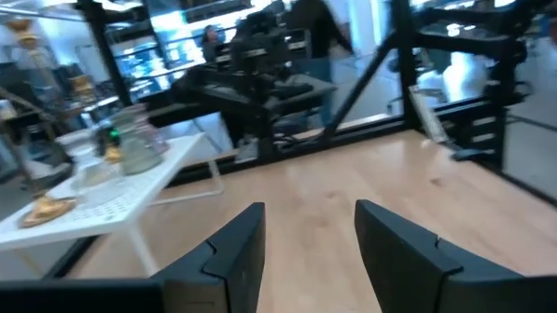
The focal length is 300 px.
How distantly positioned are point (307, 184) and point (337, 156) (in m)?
0.137

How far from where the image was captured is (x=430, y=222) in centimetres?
41.0

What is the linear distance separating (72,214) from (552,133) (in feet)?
10.231

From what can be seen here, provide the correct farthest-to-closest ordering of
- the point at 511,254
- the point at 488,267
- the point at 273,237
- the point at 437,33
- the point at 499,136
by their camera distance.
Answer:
the point at 499,136
the point at 437,33
the point at 273,237
the point at 511,254
the point at 488,267

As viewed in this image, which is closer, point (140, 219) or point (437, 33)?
point (140, 219)

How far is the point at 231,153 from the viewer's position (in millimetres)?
843

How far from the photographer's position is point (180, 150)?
53.0cm

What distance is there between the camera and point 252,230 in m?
0.080

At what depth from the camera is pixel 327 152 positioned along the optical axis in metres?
0.726

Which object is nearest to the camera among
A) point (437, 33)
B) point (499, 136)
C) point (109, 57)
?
point (437, 33)

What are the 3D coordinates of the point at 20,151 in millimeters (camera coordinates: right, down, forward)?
(-3445, -69, 4008)

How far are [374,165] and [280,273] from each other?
0.320 m

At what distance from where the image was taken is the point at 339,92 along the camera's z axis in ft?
3.674

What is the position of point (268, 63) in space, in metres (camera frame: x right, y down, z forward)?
(-0.020, -0.175, 0.572)

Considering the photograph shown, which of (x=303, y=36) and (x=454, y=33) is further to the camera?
(x=454, y=33)

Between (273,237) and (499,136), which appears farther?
(499,136)

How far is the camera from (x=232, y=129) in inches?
43.38

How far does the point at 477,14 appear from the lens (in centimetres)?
67.1

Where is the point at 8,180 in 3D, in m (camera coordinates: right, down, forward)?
(-3.883, 0.343, 4.312)

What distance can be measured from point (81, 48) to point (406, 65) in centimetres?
455.7

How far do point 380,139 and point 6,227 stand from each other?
0.695m

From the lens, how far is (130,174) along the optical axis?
1.521ft

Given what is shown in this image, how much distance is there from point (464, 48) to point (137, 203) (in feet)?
2.446
